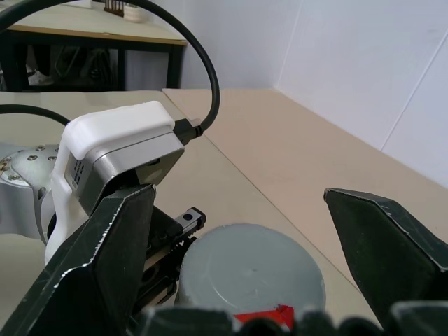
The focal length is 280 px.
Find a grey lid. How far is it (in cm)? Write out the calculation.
Location: (243, 267)
Endpoints: (181, 268), (318, 268)
Size in pixels = 318 - 181 = 137 px
Real size ≈ 4.8 cm
Distance = focal length * real size / size in pixels = 280 * 4.8 / 137 = 9.8 cm
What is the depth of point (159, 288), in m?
0.147
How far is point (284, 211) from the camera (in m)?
0.391
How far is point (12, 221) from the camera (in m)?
0.185
